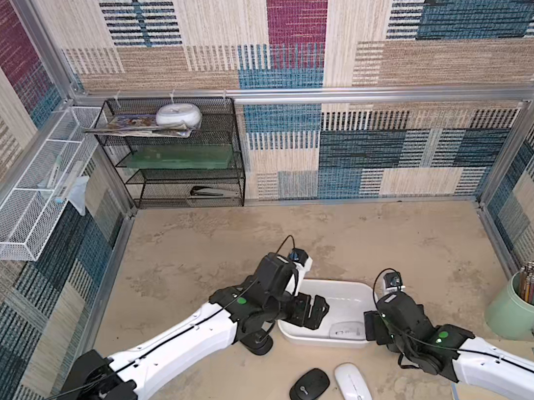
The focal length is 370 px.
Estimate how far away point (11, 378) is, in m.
0.748
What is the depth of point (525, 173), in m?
1.053
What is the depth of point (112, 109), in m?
0.952
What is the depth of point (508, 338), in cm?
92.8
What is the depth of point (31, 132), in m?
0.824
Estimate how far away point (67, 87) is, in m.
0.917
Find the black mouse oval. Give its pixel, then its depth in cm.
(308, 387), 82.7 cm
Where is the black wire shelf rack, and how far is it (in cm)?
(176, 148), 109.3 cm
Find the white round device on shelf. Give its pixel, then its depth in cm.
(173, 114), 91.2 cm
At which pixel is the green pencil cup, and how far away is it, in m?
(518, 310), 0.830 m
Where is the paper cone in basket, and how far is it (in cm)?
(76, 187), 80.1 cm
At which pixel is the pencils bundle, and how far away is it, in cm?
(531, 280), 83.0 cm
